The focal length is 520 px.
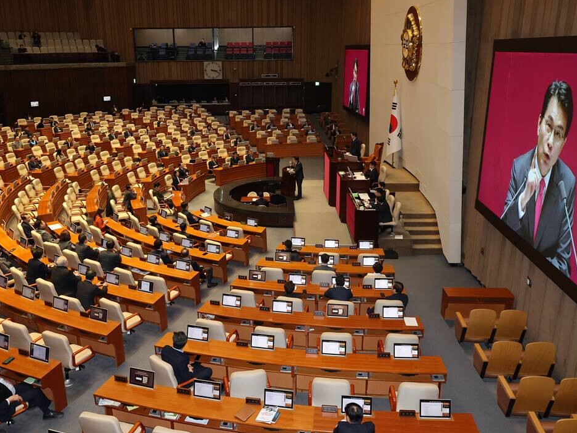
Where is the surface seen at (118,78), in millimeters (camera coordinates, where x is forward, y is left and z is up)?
(31118, 10486, 8518)

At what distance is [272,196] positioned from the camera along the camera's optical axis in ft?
57.0

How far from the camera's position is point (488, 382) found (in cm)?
801

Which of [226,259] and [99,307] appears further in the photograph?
[226,259]

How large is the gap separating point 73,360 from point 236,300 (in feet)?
9.02

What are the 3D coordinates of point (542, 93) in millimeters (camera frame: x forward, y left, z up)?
(8053, -3873, 1885)

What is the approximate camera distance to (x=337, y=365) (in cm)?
702

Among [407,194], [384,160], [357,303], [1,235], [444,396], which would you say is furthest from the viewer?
[384,160]

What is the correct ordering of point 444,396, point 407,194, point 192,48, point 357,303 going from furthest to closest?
point 192,48, point 407,194, point 357,303, point 444,396

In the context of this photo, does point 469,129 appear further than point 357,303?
Yes

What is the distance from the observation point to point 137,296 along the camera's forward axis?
917cm

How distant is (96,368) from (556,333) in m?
7.14

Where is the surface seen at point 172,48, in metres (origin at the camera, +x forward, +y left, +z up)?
(33.15, 7.60, 10.98)

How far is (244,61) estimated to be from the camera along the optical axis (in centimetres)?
3379

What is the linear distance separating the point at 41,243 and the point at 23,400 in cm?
539

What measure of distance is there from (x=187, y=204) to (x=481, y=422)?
34.7 feet

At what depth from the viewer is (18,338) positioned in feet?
24.0

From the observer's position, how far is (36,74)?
27449 mm

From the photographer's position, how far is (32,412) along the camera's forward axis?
23.0 feet

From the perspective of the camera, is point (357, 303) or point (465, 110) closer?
point (357, 303)

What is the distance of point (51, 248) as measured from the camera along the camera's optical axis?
10791mm

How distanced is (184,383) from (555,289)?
5665 millimetres

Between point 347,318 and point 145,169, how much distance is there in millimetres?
12648
